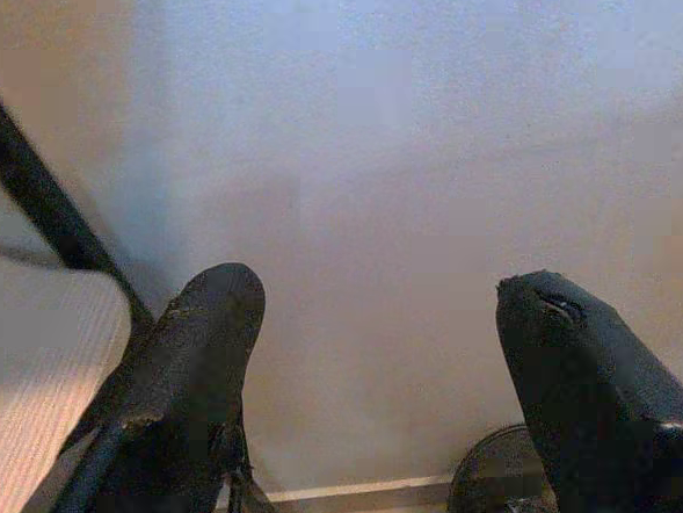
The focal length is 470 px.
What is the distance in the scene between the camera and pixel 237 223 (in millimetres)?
358

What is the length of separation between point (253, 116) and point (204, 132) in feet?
0.11

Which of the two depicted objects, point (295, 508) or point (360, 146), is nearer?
point (360, 146)

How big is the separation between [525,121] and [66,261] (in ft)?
1.01

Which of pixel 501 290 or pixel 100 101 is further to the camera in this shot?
pixel 100 101

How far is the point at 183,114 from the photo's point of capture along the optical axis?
0.960ft

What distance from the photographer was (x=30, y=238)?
339mm

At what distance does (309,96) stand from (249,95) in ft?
0.12

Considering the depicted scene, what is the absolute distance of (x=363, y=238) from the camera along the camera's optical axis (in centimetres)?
38.2

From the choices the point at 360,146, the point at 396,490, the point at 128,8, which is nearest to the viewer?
the point at 128,8

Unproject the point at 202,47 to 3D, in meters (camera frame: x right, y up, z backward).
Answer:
(-0.078, 0.118, -0.265)

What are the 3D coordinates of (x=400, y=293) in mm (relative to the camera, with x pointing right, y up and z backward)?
(54, -33, -434)

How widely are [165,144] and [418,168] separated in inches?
6.77

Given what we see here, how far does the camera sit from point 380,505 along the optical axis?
0.85 m

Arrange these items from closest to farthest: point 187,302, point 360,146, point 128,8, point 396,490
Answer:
point 187,302 → point 128,8 → point 360,146 → point 396,490

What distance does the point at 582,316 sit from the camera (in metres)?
0.07

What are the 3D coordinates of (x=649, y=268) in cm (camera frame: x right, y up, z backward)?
(27.8, -1.1, -42.4)

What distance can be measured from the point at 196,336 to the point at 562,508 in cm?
6.3

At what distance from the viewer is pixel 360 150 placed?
322 mm

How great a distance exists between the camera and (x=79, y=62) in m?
0.27

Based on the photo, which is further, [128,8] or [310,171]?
[310,171]

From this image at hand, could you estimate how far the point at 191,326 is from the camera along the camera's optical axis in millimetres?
74

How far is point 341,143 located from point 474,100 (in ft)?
0.29
